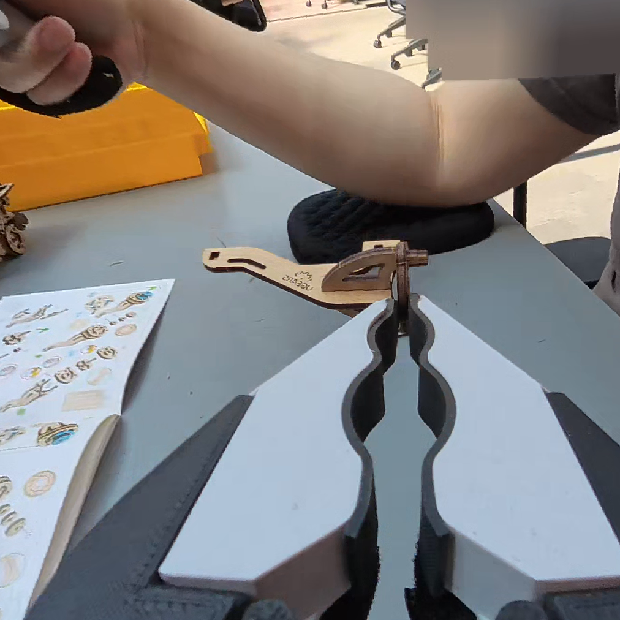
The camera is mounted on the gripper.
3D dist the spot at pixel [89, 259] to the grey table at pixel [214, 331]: 18.3cm
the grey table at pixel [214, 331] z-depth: 38.7cm
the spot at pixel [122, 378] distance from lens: 35.1cm
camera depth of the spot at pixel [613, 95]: 33.5cm
